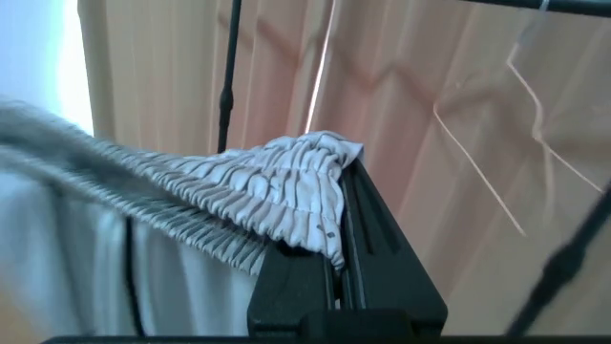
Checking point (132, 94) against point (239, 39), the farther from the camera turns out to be point (132, 94).
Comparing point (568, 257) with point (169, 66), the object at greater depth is point (169, 66).
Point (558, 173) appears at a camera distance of 56 cm.
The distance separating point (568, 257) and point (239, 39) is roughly 82 cm.
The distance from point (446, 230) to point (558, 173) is 24 cm.
